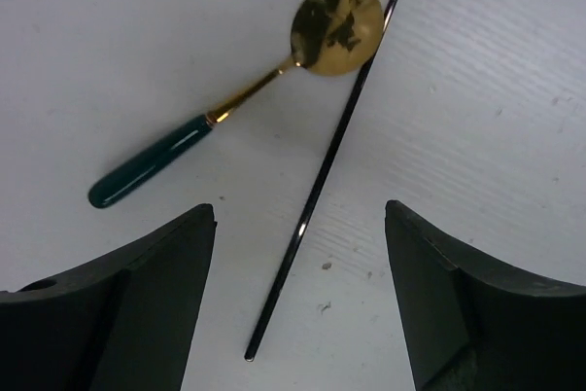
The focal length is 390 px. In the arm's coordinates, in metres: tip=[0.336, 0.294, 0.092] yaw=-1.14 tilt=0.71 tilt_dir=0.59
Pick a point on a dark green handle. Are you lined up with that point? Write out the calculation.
Dark green handle: pixel (150, 161)
Going straight down, the gripper lands at: (318, 175)
Error right in the picture ~ -0.092 m
Error up in the picture ~ 0.009 m
Picture right, in the arm's axes = (cos(yaw), sin(yaw)) = (cos(-1.14), sin(-1.14)) = (0.418, -0.909)
Picture up, in the arm's axes = (-sin(yaw), cos(yaw)) = (0.909, 0.418)
Move = error right * picture right + error up * picture up = -0.092 * (0.418, -0.909) + 0.009 * (0.909, 0.418) = (-0.030, 0.087) m
New position = tip + move = (0.336, 0.294) + (-0.030, 0.087) = (0.306, 0.381) m
Distance to move = sqrt((-0.030)**2 + 0.087**2) = 0.092 m
Lined up (within 0.02 m)? 0.092 >= 0.02, so no
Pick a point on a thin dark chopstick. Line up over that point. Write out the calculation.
Thin dark chopstick: pixel (314, 195)
Going straight down, the gripper lands at: (318, 175)
Error right in the picture ~ -0.003 m
Error up in the picture ~ -0.011 m
Picture right, in the arm's axes = (cos(yaw), sin(yaw)) = (cos(-1.14), sin(-1.14)) = (0.418, -0.909)
Picture up, in the arm's axes = (-sin(yaw), cos(yaw)) = (0.909, 0.418)
Move = error right * picture right + error up * picture up = -0.003 * (0.418, -0.909) + (-0.011) * (0.909, 0.418) = (-0.011, -0.002) m
New position = tip + move = (0.336, 0.294) + (-0.011, -0.002) = (0.325, 0.292) m
Distance to move = sqrt((-0.011)**2 + (-0.002)**2) = 0.011 m
Lined up before the move (within 0.02 m)? 0.011 < 0.02, so yes
